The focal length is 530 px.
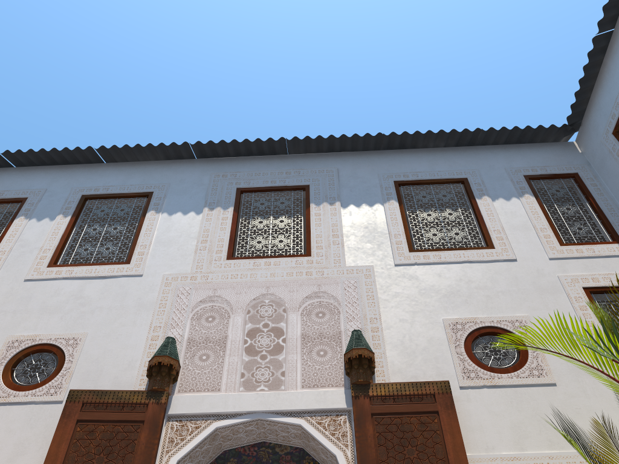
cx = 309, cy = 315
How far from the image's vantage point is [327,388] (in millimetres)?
3175

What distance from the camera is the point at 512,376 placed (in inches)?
125

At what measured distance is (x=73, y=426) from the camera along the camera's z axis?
2.95m

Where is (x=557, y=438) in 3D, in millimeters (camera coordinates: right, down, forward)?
(1351, 673, 2890)

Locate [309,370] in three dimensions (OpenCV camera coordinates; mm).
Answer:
(2, 340, 3271)

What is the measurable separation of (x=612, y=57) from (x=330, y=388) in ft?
11.9

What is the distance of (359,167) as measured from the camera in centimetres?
485

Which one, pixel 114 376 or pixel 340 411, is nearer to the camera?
pixel 340 411

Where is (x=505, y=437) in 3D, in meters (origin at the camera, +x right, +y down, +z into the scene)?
(1.07, 0.67, 2.91)

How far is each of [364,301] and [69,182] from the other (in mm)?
3074

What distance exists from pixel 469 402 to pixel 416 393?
1.05 feet

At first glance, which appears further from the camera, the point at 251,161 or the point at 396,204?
the point at 251,161

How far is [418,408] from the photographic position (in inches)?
117

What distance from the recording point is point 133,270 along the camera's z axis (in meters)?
3.99

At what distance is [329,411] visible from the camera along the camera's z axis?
3.06 metres

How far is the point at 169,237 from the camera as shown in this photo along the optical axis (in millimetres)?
4251

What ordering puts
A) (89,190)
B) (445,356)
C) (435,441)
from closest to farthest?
(435,441) < (445,356) < (89,190)

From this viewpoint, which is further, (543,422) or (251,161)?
(251,161)

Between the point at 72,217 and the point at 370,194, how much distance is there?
2544 millimetres

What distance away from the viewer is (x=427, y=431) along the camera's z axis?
9.47 feet

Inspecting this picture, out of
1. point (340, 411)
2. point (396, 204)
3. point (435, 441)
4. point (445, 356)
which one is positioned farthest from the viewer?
point (396, 204)

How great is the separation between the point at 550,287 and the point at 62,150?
439 cm

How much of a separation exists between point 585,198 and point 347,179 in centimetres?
204
